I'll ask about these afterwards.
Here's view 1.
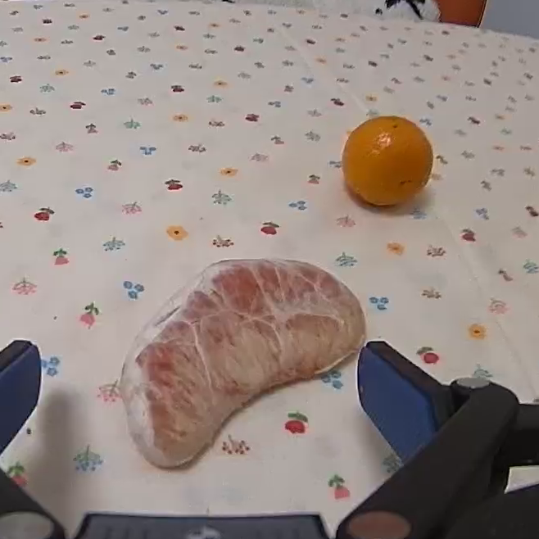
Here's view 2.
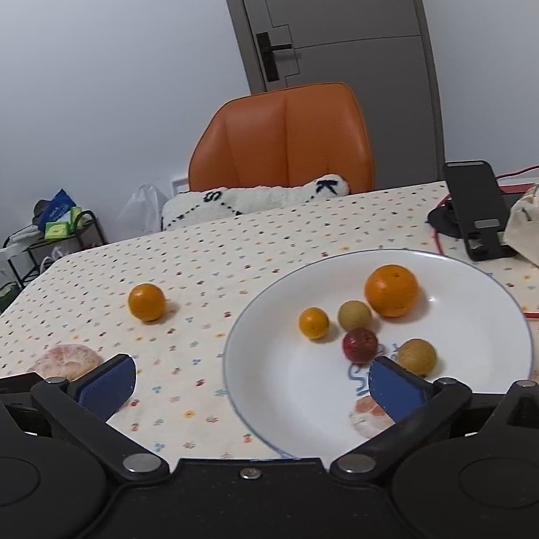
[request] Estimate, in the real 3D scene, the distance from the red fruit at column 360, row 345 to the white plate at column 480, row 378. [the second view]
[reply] 9 centimetres
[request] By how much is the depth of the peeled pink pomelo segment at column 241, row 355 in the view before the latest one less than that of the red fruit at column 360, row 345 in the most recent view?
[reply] 6 centimetres
